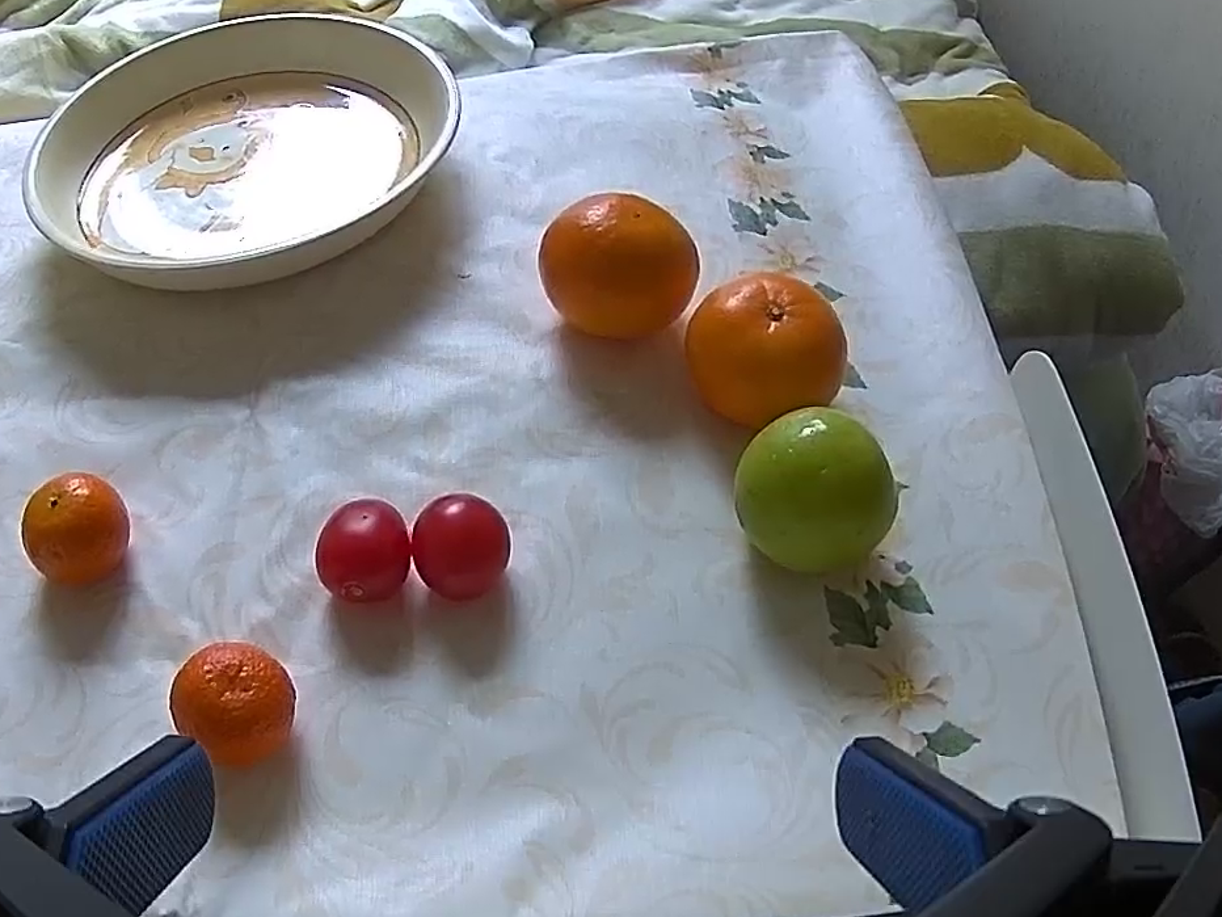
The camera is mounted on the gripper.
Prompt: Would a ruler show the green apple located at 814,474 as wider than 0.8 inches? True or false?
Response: True

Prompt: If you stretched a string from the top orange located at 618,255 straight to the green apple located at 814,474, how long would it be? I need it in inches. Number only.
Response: 4.3

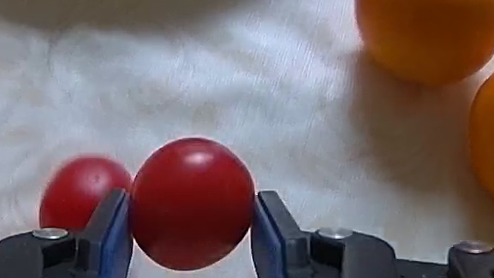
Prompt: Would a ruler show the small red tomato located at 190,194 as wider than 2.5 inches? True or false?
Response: False

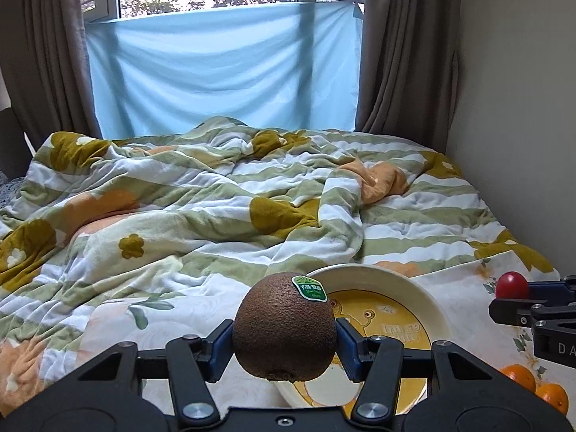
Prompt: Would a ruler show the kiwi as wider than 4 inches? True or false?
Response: False

